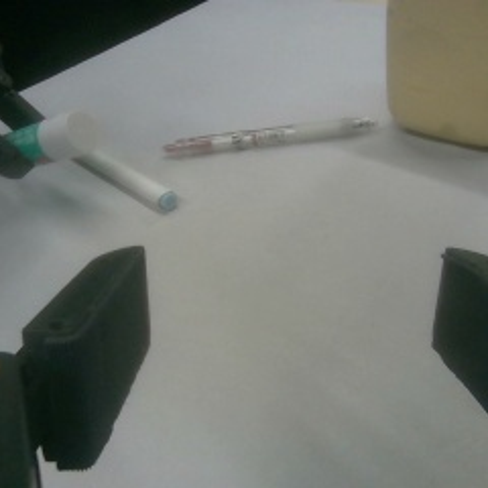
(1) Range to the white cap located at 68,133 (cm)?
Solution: I'd say 25.4cm.
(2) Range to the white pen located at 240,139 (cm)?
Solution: I'd say 30.4cm.
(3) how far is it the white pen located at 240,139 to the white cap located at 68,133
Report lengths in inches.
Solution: Looks like 4.4in.
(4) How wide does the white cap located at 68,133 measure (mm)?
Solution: That'd be about 24mm.
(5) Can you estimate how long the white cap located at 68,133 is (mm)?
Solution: 37mm or so.
